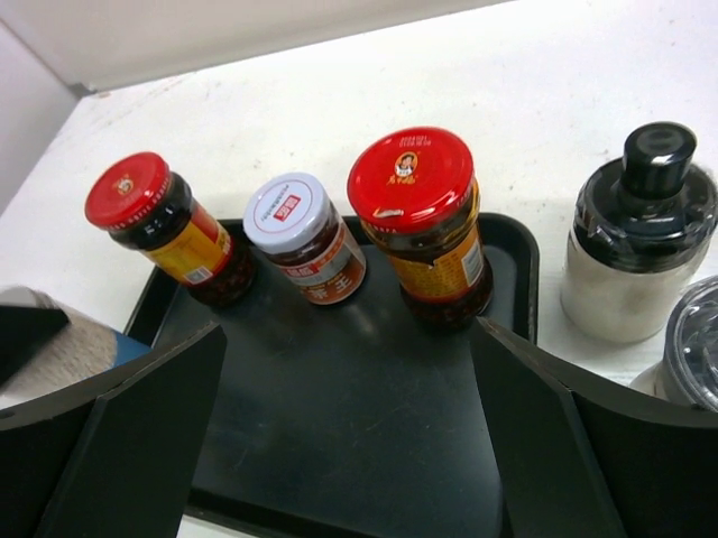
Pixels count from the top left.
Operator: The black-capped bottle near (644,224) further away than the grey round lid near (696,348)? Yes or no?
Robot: Yes
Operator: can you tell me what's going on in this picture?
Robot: a gripper is held over a black tray on a white surface, with sauce jars standing along the tray's far side and other containers nearby.
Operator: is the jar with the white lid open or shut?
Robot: it's shut
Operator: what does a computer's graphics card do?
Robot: it processes and renders the images that get shown on the screen.
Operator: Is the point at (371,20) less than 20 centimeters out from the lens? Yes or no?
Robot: No
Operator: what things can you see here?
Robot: three sauce jars, a black tray, a couple of other containers on the right, a partly hidden item on the left and two dark gripper fingers.
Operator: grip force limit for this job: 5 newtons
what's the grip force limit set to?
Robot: 5 newtons
